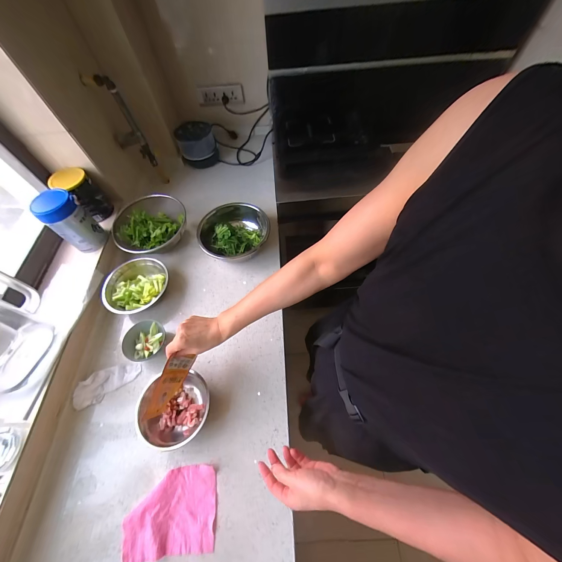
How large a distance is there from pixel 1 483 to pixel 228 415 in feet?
1.490

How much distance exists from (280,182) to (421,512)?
3.327 ft

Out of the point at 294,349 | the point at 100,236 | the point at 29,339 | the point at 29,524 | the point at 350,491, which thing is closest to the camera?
the point at 350,491

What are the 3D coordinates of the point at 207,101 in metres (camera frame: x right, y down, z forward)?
(-0.355, -0.860, 1.184)

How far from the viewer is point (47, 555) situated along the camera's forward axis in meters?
0.498

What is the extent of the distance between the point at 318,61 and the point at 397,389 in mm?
1988

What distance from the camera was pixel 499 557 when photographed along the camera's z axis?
265 mm

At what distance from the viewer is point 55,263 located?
0.760m

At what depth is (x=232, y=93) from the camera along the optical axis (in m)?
1.182

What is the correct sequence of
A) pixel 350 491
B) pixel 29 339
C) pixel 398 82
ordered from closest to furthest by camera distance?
pixel 350 491 < pixel 29 339 < pixel 398 82

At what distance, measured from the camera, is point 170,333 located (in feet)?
2.340

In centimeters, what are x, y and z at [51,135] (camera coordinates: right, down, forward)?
(-64.5, -40.8, 69.4)

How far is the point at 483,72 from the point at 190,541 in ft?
5.785

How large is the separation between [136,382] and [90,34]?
1071 millimetres

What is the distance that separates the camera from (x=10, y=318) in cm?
54.8

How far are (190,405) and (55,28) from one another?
1207mm

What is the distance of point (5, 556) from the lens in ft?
1.593

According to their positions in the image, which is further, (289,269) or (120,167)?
(120,167)

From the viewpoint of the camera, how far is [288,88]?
1043 millimetres

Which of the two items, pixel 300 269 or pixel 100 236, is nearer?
pixel 300 269

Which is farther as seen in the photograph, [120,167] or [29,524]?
[120,167]

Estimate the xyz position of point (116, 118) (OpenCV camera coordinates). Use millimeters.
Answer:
(-574, -569, 863)

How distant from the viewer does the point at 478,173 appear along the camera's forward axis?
193 mm
